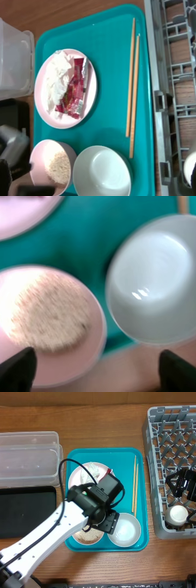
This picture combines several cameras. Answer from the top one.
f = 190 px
The large round white plate @ (51, 115) within 20 centimetres of the fingers' ends? Format: JSON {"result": false}
How far do I shift left or right to line up with the crumpled white napkin @ (54, 77), in cm? No need to be exact. Format: JSON Count right as positive. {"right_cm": -11}
Exercise: find the lateral displacement from the fingertips to the crinkled red-and-white snack wrapper @ (73, 88). (in cm) No need to be exact. Format: JSON Positive means right. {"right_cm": -6}
Find the depth of the crinkled red-and-white snack wrapper @ (73, 88). (in cm) No need to be exact. Format: JSON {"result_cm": 42}
How far to go forward till I'm level with the crumpled white napkin @ (54, 77), in cm? No need to be exact. Format: JSON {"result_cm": 36}
